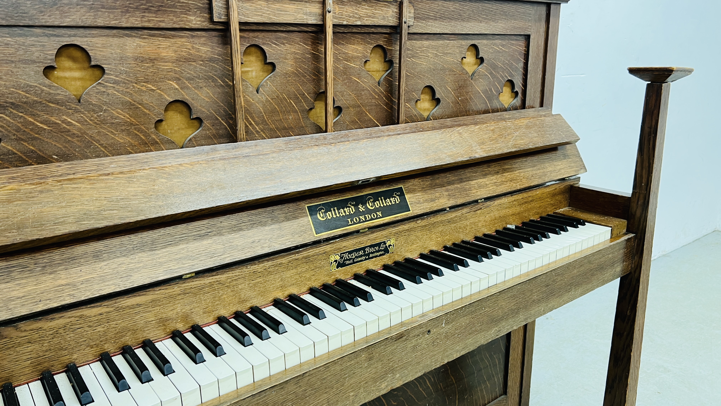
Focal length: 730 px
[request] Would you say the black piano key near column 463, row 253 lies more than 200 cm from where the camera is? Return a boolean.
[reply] false
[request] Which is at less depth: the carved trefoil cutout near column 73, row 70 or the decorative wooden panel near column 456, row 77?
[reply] the carved trefoil cutout
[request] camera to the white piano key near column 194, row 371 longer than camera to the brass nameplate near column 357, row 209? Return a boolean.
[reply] false
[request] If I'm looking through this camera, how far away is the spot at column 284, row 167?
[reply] 108.2 cm
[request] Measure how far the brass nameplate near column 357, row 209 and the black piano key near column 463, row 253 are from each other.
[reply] 20.9 cm
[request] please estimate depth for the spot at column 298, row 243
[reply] 109.5 cm
